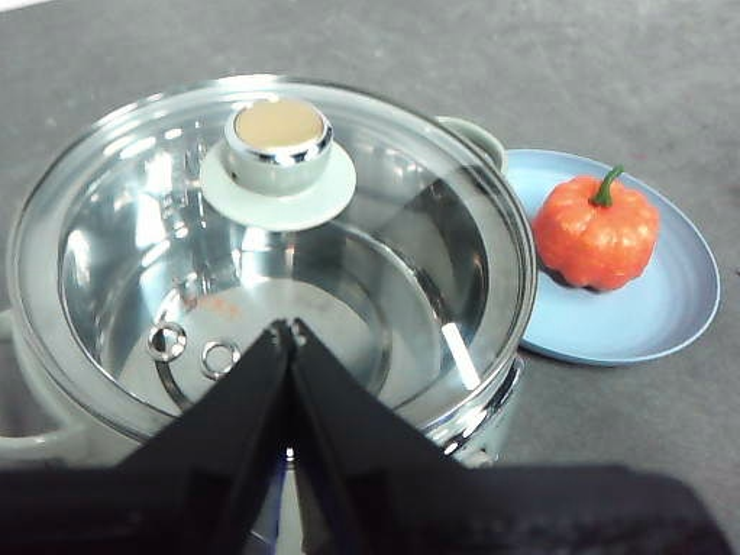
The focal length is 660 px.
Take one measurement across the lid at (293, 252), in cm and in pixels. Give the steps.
Actual size ≈ 24.1 cm
Edges: (7, 264), (532, 243)
Apparent size = √((532 - 7)² + (264 - 243)²) = 525 px
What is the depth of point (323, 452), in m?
0.085
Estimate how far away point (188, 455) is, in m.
0.081
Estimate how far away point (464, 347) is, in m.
0.282
